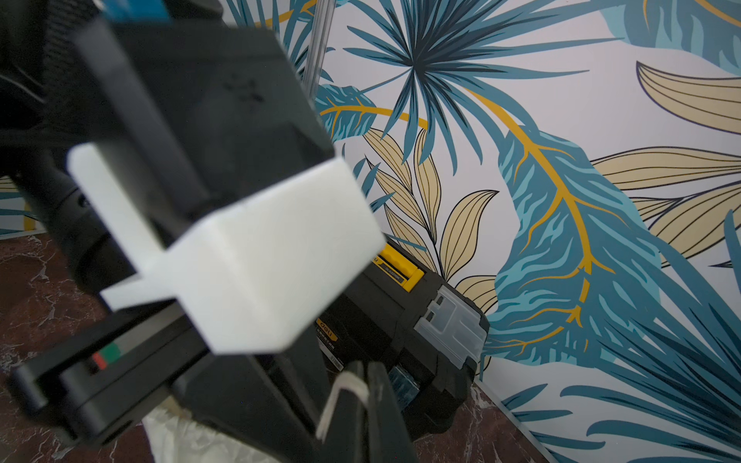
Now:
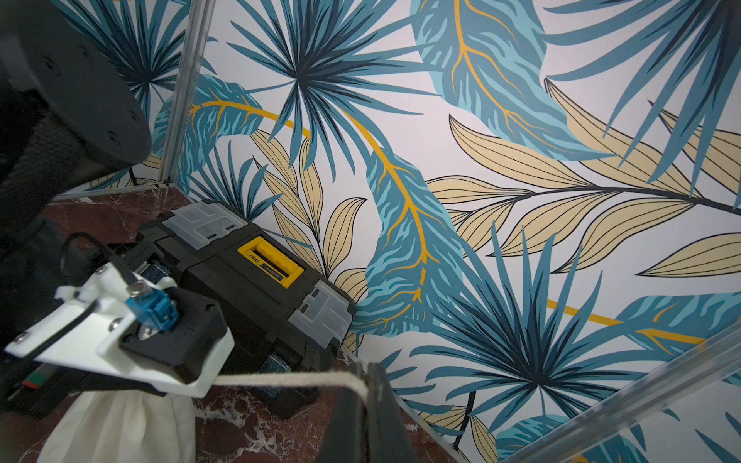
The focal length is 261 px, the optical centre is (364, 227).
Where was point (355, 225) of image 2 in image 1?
[481, 224]
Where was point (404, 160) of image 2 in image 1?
[556, 136]
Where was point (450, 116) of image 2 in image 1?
[639, 63]
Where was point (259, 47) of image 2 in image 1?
[374, 44]
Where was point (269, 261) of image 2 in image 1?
[388, 262]
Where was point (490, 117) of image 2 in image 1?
[725, 49]
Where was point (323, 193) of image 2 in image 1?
[441, 188]
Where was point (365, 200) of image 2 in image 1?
[496, 193]
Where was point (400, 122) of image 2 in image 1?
[550, 87]
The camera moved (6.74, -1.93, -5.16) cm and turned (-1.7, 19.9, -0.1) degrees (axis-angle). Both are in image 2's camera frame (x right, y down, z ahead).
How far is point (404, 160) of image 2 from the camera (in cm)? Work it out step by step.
In image 1: (556, 136)
Lens distortion: small
Corrected for the turn = (556, 136) rotated by (1.7, -19.9, 0.1) degrees = (442, 143)
Disparity in x = 442 - 404 = 38 px
Pixels from centre = 442 - 364 = 78 px
Depth = (focal length * move right - pixels from centre * move ahead) / disparity = (261 * 6.74 - 78 * (-5.16)) / 38 = (1759.14 - (-402.48)) / 38 = 2161.62 / 38 = 56.9 cm
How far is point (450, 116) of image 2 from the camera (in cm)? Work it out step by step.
In image 1: (639, 63)
Lens distortion: small, but non-square pixels can throw off triangulation
Depth: about 51.5 cm
